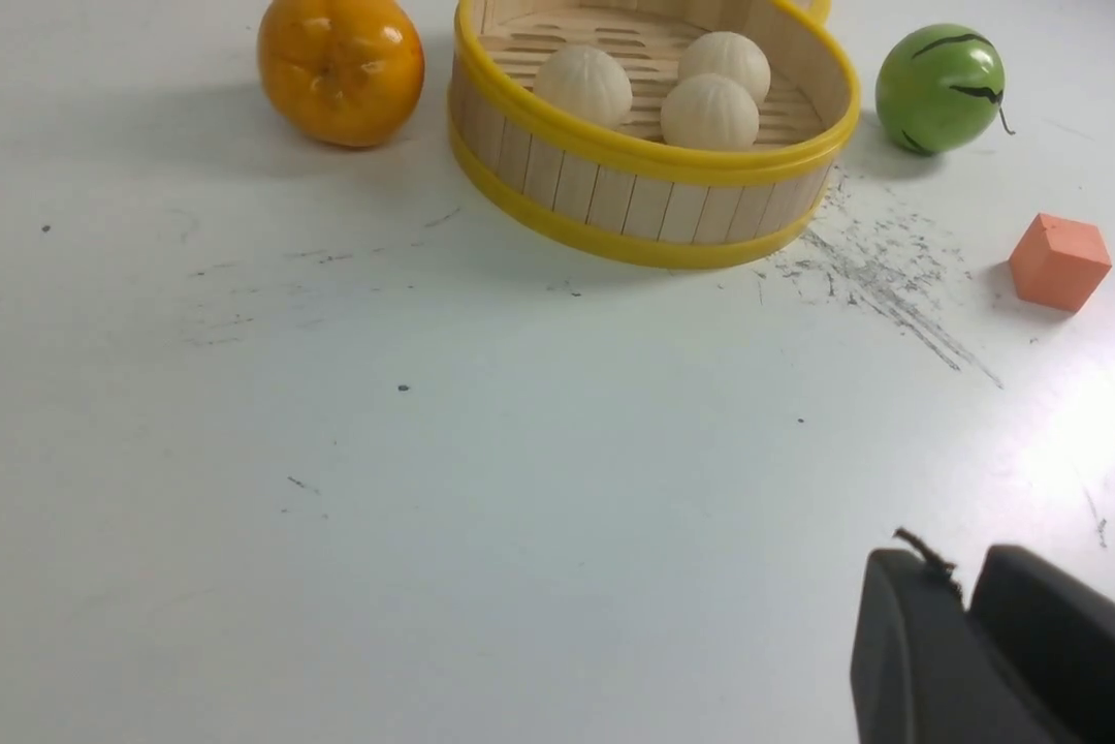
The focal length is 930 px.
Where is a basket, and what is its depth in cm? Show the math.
Position in the image: (646, 203)
Opposite edges: (450, 134), (850, 134)
Apparent size = 850 − 450 = 400 px
Actual size ≈ 20.8 cm
Distance = focal length × actual size / apparent size = 930 × 20.8 / 400 = 48.4 cm
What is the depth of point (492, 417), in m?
0.389
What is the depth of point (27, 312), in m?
0.381
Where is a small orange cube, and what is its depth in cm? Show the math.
Position in the image: (1059, 256)
Opposite edges: (1049, 306), (1071, 220)
Apparent size = √((1071 − 1049)² + (306 − 220)²) = 89 px
Actual size ≈ 4.8 cm
Distance = focal length × actual size / apparent size = 930 × 4.8 / 89 = 50.2 cm
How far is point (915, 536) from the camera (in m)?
0.383
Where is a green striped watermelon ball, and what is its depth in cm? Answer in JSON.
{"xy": [940, 75], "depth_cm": 55.0}
